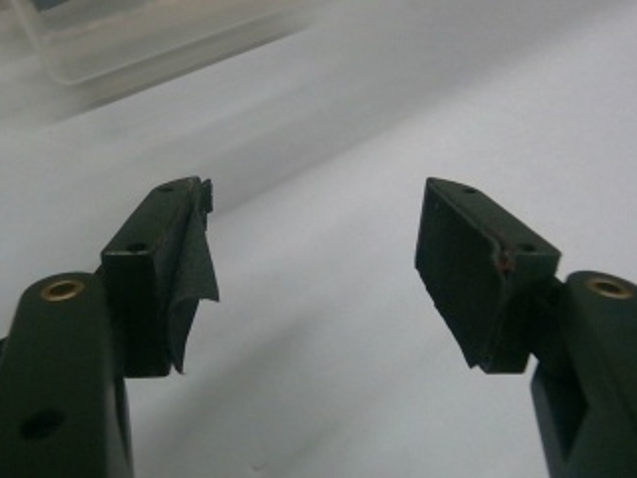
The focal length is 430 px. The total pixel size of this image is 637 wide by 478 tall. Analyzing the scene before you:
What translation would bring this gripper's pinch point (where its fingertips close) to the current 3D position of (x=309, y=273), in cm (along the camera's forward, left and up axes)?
(4.7, 0.1, -1.7)

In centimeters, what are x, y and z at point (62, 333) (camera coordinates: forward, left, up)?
(6.2, 3.8, -1.4)

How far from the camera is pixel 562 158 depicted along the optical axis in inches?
8.01

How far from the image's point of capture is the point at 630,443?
0.169 feet

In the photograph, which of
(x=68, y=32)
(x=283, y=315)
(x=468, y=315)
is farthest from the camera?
(x=68, y=32)

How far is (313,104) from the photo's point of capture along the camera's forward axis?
0.189 m

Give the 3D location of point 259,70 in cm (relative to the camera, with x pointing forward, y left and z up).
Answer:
(19.1, 2.6, 7.5)

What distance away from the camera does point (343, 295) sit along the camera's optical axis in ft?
0.503

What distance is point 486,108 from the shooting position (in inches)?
8.19

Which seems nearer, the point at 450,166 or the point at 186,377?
the point at 186,377

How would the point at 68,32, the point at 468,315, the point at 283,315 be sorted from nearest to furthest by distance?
the point at 468,315 → the point at 283,315 → the point at 68,32

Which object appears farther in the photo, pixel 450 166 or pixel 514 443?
pixel 450 166

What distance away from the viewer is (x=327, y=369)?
141mm

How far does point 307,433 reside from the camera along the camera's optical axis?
13.2cm

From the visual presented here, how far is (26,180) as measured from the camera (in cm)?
14.8

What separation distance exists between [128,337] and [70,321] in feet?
0.049

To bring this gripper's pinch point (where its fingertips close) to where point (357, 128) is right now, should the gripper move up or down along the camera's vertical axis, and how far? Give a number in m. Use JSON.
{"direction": "up", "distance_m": 0.043}

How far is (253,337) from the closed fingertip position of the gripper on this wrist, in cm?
5.3

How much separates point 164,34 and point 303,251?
0.120m

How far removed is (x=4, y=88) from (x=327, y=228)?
0.139m

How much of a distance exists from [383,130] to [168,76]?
9.5 centimetres

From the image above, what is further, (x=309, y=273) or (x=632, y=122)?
(x=632, y=122)

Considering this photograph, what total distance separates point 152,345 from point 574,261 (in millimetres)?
168

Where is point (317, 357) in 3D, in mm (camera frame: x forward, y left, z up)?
(142, 1, -39)

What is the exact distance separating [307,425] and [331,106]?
12.9 cm

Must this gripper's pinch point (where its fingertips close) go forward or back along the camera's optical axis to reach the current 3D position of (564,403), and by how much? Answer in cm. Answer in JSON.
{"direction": "back", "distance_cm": 3.8}

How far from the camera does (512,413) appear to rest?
5.82 inches
